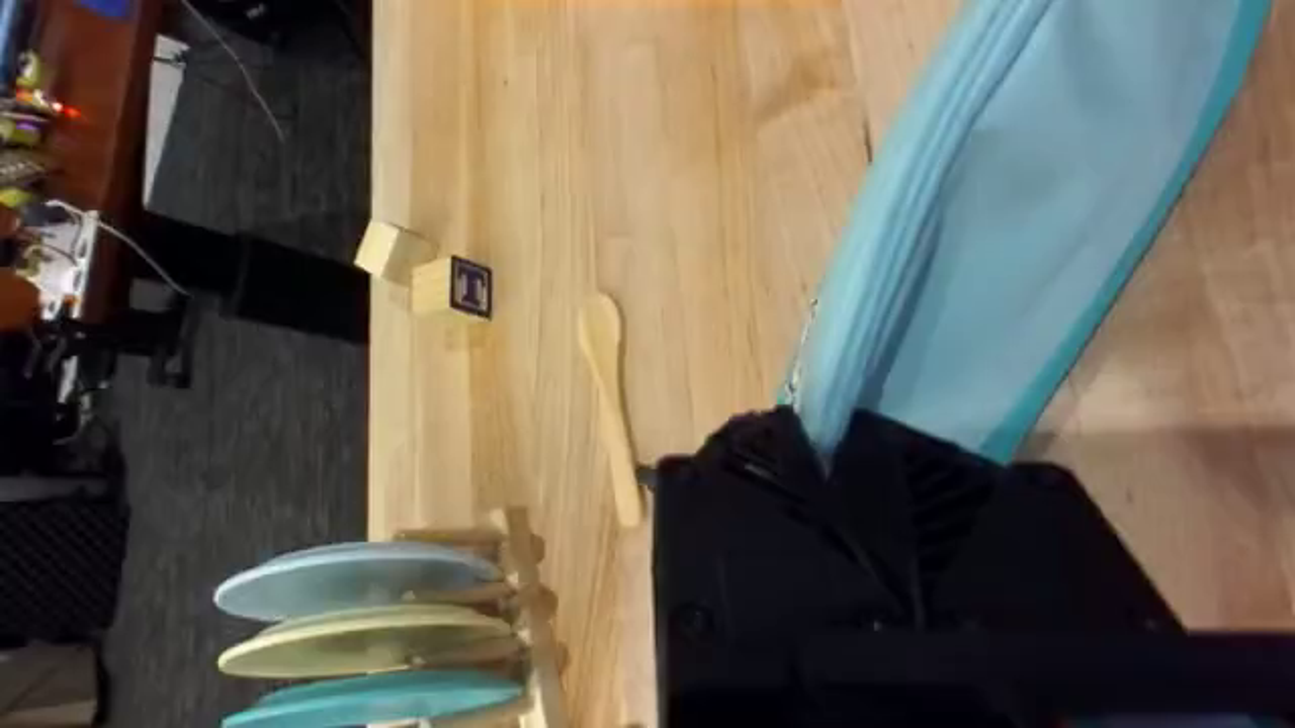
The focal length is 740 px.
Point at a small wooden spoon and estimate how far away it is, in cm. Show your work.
Location: (608, 405)
Endpoints: (595, 294), (626, 527)
Size in pixels = sqrt((626 - 595)^2 + (527 - 294)^2) = 235 px
Real size: about 11.0 cm
Depth = focal length * real size / size in pixels = 740 * 11.0 / 235 = 34.6 cm
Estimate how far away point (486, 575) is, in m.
0.32
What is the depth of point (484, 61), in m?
0.44
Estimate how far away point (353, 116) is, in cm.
211.2
